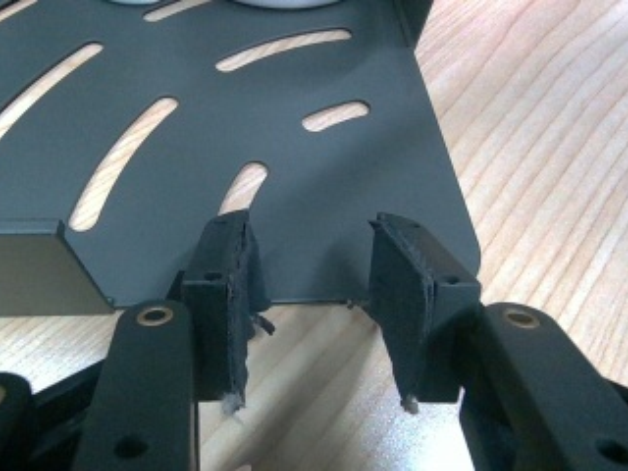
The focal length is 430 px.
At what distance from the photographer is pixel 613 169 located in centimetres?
15.2

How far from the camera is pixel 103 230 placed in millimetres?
104

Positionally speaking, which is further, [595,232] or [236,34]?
[236,34]

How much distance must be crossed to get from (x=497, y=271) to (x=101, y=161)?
0.388 ft

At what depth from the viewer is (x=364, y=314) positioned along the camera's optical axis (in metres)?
0.112

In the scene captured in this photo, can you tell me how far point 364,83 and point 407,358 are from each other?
109 mm

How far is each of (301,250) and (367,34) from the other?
104 mm

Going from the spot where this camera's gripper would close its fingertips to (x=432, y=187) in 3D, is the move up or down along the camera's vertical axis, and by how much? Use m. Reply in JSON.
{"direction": "up", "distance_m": 0.021}

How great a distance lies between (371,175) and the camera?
12.8 cm

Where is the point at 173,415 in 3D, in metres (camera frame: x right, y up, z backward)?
(-0.016, -0.020, -0.046)

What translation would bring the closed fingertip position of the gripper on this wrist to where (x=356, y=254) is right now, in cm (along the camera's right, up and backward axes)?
(1.1, 0.2, 0.2)

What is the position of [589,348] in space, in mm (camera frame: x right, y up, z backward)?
(71, -29, -117)

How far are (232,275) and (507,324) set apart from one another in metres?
0.043

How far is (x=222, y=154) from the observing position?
13.0cm

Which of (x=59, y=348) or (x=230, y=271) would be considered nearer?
(x=230, y=271)

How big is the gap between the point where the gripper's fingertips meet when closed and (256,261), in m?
0.016

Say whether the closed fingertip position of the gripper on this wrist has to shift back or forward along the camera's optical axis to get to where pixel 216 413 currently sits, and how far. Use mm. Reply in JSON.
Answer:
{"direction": "back", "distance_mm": 19}

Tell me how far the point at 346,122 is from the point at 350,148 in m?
0.011

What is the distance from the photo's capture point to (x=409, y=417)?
0.332 feet

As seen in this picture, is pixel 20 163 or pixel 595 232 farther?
pixel 595 232

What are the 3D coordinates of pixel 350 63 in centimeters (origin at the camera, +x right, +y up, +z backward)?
(1.3, 6.4, -15.9)

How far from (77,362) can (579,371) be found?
97 mm

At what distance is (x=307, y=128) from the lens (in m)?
0.139

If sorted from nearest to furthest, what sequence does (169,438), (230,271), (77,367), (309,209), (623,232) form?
1. (169,438)
2. (230,271)
3. (77,367)
4. (309,209)
5. (623,232)

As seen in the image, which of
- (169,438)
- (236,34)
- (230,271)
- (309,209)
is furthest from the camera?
(236,34)

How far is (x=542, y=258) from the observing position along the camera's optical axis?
129mm

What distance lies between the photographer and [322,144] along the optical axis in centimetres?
13.8
